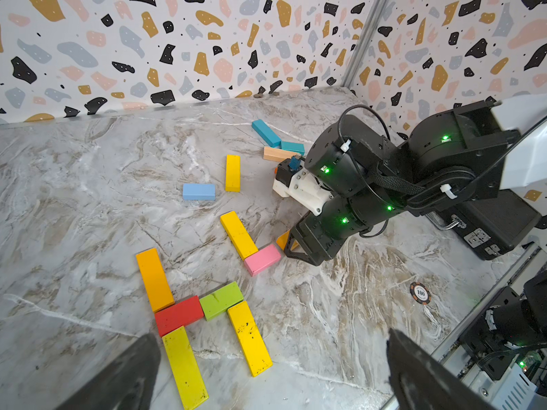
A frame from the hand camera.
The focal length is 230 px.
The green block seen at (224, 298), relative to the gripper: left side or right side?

left

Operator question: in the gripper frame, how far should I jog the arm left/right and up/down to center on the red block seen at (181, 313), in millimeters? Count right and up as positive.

[-126, -175]

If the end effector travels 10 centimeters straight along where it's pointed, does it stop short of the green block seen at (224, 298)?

Yes

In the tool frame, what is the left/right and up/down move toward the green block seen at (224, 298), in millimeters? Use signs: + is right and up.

[-70, -174]

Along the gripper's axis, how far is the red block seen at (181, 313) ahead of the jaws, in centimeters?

17

